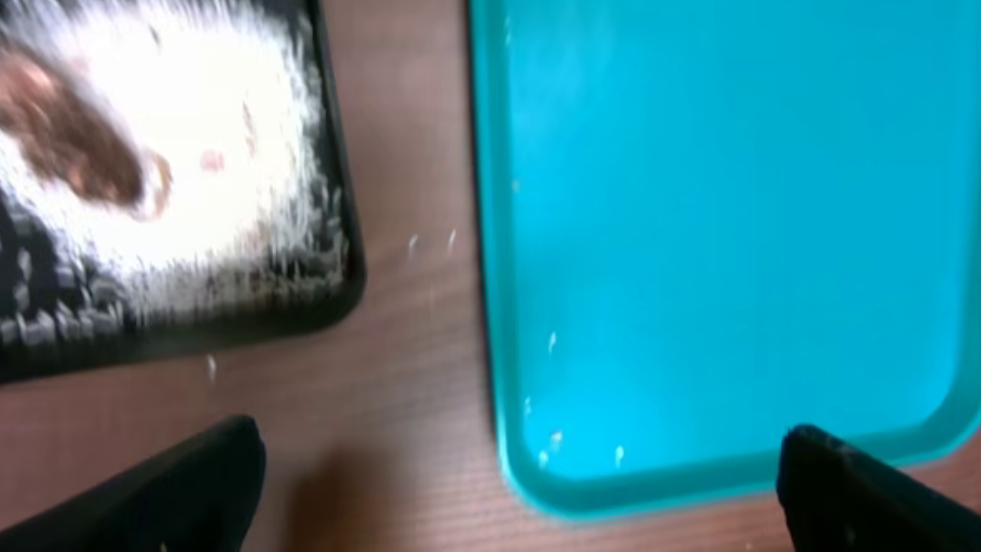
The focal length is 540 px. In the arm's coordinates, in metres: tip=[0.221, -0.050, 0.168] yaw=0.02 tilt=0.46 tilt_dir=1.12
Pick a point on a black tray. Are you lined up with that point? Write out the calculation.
Black tray: pixel (50, 346)
Going straight down, the gripper lands at: (445, 306)
Gap right in the picture ≈ -0.165 m
Gap up in the picture ≈ -0.013 m
Picture right, in the arm's axes = (cos(yaw), sin(yaw)) = (cos(0.02), sin(0.02)) = (1.000, 0.020)
Picture up, in the arm's axes = (-sin(yaw), cos(yaw)) = (-0.020, 1.000)
Move = gap right × picture right + gap up × picture up = -0.165 × (1.000, 0.020) + (-0.013) × (-0.020, 1.000) = (-0.165, -0.016) m
Goal = tip + move = (0.221, -0.050) + (-0.165, -0.016) = (0.056, -0.066) m
Length of the move = √((-0.165)² + (-0.016)²) = 0.166 m
Lined up (within 0.02 m)? 0.166 ≥ 0.02, so no
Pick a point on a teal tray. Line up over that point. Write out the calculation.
Teal tray: pixel (757, 110)
Going straight down, the gripper lands at: (445, 306)
Gap right in the picture ≈ 0.157 m
Gap up in the picture ≈ 0.099 m
Picture right, in the arm's axes = (cos(yaw), sin(yaw)) = (cos(0.02), sin(0.02)) = (1.000, 0.020)
Picture up, in the arm's axes = (-sin(yaw), cos(yaw)) = (-0.020, 1.000)
Move = gap right × picture right + gap up × picture up = 0.157 × (1.000, 0.020) + 0.099 × (-0.020, 1.000) = (0.155, 0.102) m
Goal = tip + move = (0.221, -0.050) + (0.155, 0.102) = (0.376, 0.052) m
Length of the move = √(0.155² + 0.102²) = 0.186 m
Lined up to begin with (within 0.02 m)? 0.186 ≥ 0.02, so no
